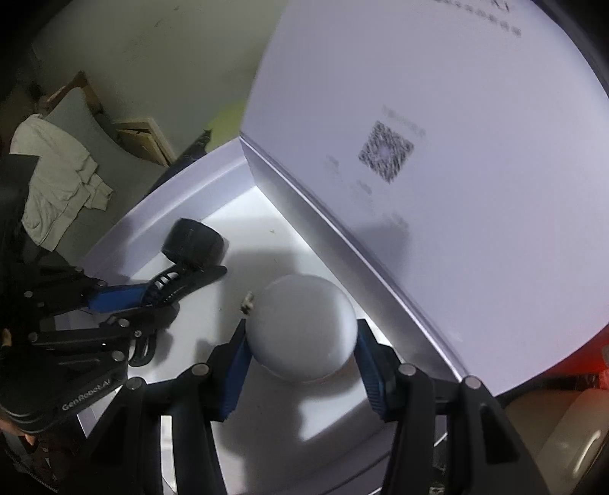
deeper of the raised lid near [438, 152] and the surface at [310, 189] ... The surface at [310, 189].
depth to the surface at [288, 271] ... 7 inches.
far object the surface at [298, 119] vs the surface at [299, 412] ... The surface at [299, 412].
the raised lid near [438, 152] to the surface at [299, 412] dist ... 6 inches.
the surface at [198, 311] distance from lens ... 6 inches.
